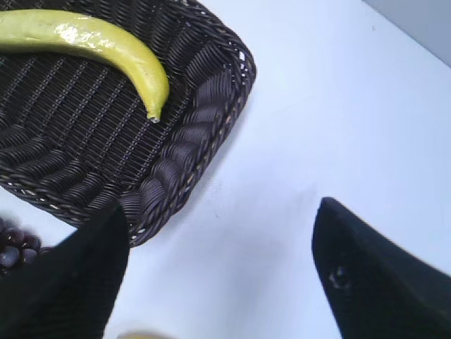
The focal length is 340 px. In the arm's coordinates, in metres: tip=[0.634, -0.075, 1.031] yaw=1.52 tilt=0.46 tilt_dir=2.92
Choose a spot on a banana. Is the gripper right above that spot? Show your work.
Banana: at (71, 33)
Spot straight below the gripper: (200, 186)
Error right in the image ≈ -0.120 m
Error up in the image ≈ 0.145 m
Image right, in the arm's axes = (cos(yaw), sin(yaw)) = (cos(1.52), sin(1.52)) = (0.051, 0.999)
Image up, in the arm's axes = (-sin(yaw), cos(yaw)) = (-0.999, 0.051)
Move = error right · image right + error up · image up = -0.120 · (0.051, 0.999) + 0.145 · (-0.999, 0.051) = (-0.151, -0.112) m
Goal = tip + move = (0.634, -0.075) + (-0.151, -0.112) = (0.483, -0.187) m
Length of the move = √((-0.151)² + (-0.112)²) = 0.188 m
Lined up (within 0.02 m)? 0.188 ≥ 0.02, so no
